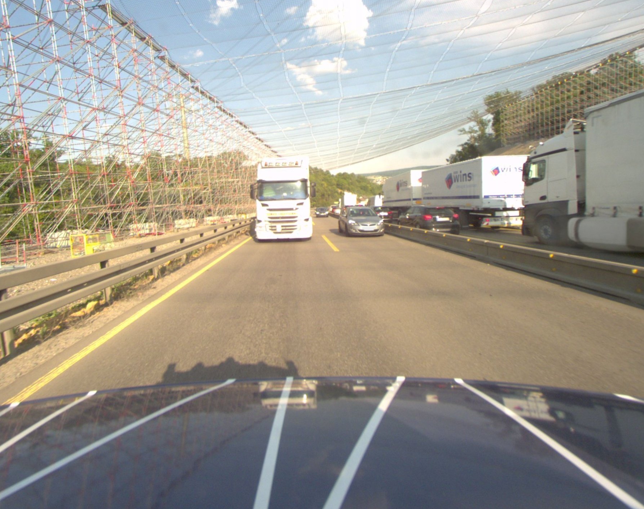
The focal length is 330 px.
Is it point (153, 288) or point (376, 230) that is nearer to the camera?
point (153, 288)

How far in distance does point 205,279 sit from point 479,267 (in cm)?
684

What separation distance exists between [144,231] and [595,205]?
87.4 ft

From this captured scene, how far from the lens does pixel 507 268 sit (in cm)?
798

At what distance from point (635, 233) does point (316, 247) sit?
904cm

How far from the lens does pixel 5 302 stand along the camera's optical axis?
11.1ft

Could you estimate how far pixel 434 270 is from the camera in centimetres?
851

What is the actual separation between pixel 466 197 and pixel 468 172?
4.17ft

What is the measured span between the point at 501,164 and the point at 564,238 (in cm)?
609

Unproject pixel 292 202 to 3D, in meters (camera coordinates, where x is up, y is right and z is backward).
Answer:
(2.38, -1.39, -14.73)

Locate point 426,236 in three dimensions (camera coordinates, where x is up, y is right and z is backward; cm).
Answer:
(69, 377, -1258)

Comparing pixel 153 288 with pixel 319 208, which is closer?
pixel 153 288

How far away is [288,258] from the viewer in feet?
35.1

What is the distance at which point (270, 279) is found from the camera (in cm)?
781

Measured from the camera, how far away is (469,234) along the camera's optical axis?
1686 cm

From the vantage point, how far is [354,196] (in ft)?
240

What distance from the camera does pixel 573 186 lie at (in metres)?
10.3

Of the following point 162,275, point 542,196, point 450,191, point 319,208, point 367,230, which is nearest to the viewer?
point 162,275

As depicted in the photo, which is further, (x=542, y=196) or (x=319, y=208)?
(x=319, y=208)

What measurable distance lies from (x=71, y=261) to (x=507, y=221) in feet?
62.7

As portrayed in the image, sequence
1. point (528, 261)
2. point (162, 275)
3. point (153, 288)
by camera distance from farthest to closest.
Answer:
point (162, 275) → point (528, 261) → point (153, 288)

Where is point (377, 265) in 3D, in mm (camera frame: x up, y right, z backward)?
(-271, 1453, -9141)

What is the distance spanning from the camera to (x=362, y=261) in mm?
9881
